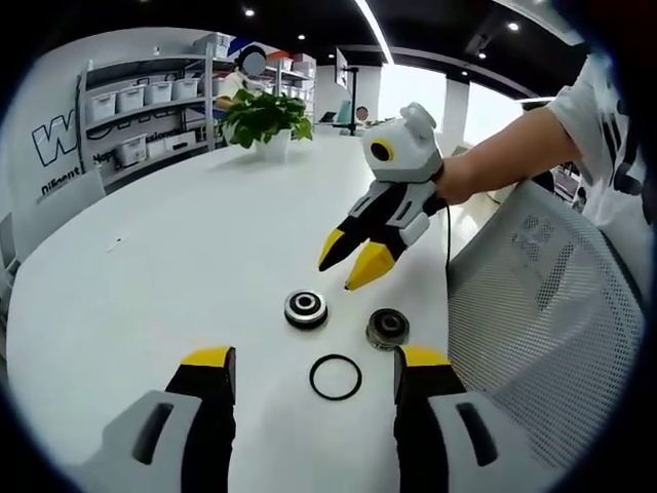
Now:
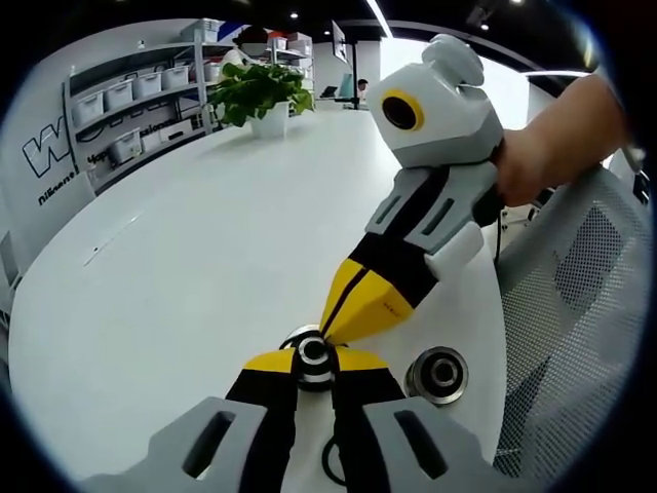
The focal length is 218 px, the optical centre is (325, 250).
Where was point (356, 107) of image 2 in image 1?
[352, 133]
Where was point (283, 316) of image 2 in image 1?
[285, 289]
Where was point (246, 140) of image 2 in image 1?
[252, 159]
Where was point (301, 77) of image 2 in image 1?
[304, 107]
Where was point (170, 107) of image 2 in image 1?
[177, 117]
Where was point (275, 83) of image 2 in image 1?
[281, 112]
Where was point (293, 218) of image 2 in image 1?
[292, 228]
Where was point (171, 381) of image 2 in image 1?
[200, 330]
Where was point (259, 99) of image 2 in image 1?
[265, 125]
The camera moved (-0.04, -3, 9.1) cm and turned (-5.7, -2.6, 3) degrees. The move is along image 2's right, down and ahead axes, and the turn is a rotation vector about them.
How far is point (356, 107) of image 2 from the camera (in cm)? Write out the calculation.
Same point in image 1: (352, 133)
Lens distortion: too large to triangulate
Depth by eye ≈ 169.4 cm
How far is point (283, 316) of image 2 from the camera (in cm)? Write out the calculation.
Same point in image 1: (285, 289)
Lens distortion: small
With the camera's turn undone = (285, 289) rotated by (5.7, 2.6, -3) degrees = (297, 268)
Disparity in y = 268 - 316 = -48 px
Pixels from centre = 268 - 250 = 18 px
Depth = (focal length × move down - pixels from centre × move ahead) / disparity = (218 × (-3) - 18 × 9.1) / (-48) = (-654 - 163.8) / (-48) = -817.8 / (-48) = 17.0 cm
